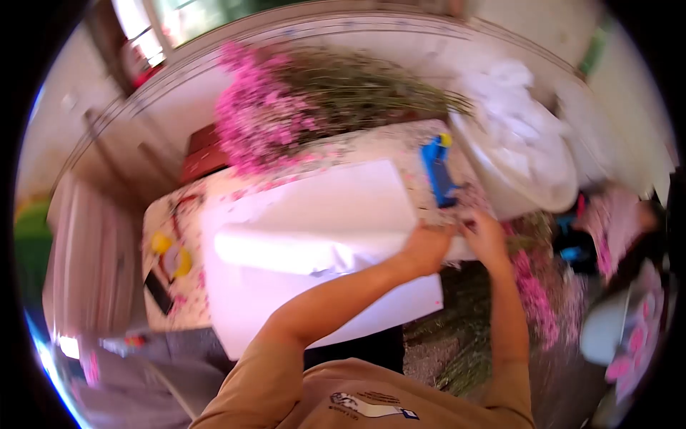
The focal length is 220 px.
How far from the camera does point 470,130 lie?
2.157 feet

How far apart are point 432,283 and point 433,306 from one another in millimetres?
63

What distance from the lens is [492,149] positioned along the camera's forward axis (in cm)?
64.2

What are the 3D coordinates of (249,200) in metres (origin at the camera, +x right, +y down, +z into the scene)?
(-0.282, -0.064, 0.565)

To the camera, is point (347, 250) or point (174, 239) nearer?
point (347, 250)

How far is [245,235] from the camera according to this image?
521 millimetres

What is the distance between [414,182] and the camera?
2.053 ft

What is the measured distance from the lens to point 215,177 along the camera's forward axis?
61.2 centimetres

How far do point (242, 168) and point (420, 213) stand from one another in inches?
21.15

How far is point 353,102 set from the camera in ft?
1.948

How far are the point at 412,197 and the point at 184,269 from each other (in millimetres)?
711

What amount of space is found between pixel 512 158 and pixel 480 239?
510 mm

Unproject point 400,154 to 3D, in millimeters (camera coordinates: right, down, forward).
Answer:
(157, -212, 650)

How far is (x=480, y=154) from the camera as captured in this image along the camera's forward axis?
63.8cm

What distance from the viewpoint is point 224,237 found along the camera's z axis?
0.530 metres

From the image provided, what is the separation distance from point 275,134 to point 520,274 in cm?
133.6

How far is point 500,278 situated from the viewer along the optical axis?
0.325 m

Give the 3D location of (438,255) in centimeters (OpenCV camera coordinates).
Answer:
(16.0, 5.8, 37.5)

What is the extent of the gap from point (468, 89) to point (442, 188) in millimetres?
693
